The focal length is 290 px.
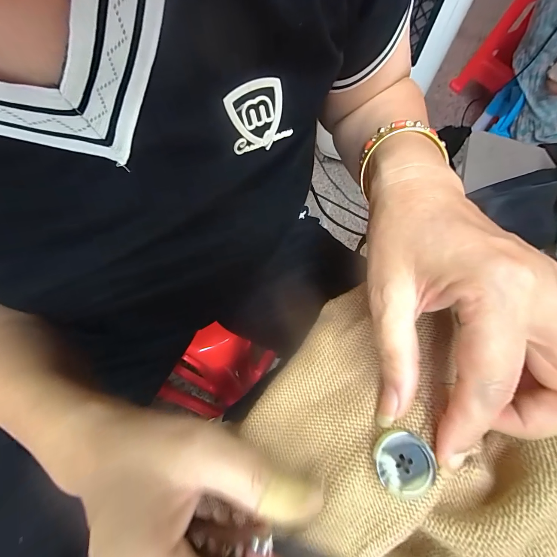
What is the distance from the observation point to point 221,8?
0.130 meters

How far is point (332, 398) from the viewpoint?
6.25 inches

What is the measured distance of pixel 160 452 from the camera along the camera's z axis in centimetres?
13.2

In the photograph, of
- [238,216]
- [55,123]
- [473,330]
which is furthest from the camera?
[238,216]

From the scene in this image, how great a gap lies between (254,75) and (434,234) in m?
0.123

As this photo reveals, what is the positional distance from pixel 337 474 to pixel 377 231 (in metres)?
0.121

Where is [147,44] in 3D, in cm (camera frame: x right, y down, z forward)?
(-5.6, -10.1, 12.6)

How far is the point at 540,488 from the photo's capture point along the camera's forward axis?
12.4cm

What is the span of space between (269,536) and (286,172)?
205mm

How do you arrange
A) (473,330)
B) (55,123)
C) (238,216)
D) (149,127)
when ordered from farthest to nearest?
(238,216) > (149,127) > (55,123) > (473,330)

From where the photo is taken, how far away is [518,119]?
1.028 m

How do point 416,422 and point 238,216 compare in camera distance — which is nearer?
point 416,422

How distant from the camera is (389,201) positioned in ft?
0.509

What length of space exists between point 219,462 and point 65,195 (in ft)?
0.526

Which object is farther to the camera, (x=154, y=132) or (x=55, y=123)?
(x=154, y=132)

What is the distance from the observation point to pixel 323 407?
0.157 m

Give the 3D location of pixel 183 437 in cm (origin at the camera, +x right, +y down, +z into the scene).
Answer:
(-4.3, 7.3, 13.5)

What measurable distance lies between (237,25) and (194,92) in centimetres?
3.6

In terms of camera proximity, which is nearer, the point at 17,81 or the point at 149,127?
the point at 17,81

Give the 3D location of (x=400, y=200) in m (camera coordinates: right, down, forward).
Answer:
(0.063, -0.040, 0.151)

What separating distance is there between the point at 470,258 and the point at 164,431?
15.4 cm

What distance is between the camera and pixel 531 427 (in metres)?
0.117

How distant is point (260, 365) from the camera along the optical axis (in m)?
0.781
